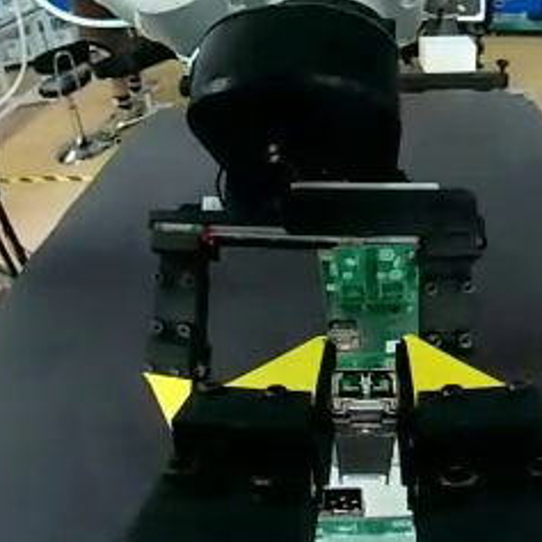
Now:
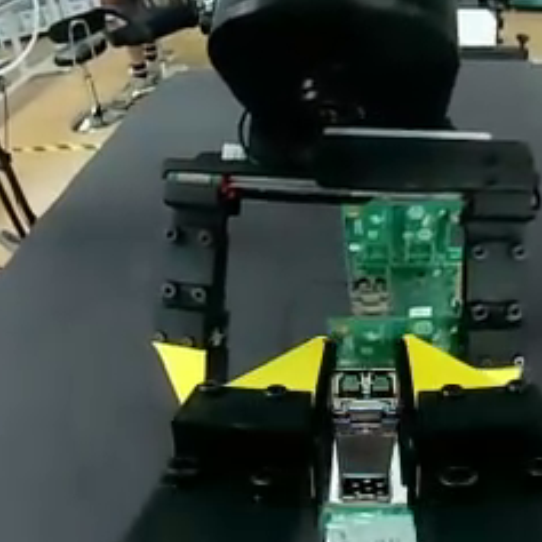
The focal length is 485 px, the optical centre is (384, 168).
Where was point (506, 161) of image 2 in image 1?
[453, 207]
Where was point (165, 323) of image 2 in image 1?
[154, 355]
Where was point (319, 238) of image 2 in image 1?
[301, 275]
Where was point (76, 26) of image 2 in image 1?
[61, 57]
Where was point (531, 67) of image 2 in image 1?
[507, 97]
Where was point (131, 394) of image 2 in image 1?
[122, 420]
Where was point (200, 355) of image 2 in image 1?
[186, 383]
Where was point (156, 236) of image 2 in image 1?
[144, 279]
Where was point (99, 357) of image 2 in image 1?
[93, 388]
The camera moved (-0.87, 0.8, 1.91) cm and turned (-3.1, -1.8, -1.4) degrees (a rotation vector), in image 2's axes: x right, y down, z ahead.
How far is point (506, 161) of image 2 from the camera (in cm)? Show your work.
Same point in image 1: (453, 207)
Lens distortion: small
Corrected for the turn = (453, 207) rotated by (3.1, 1.8, 1.4) degrees = (468, 183)
Parallax in x = 468 - 506 = -38 px
Pixels from centre = 468 - 384 = 84 px
Depth = (focal length * move right - pixels from centre * move ahead) / parallax = (485 * (-0.87) - 84 * 1.91) / (-38) = (-421.95 - 160.44) / (-38) = -582.39 / (-38) = 15.3 cm
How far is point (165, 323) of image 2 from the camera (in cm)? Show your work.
Same point in image 1: (154, 355)
Lens distortion: too large to triangulate
Estimated depth ≈ 15.4 cm
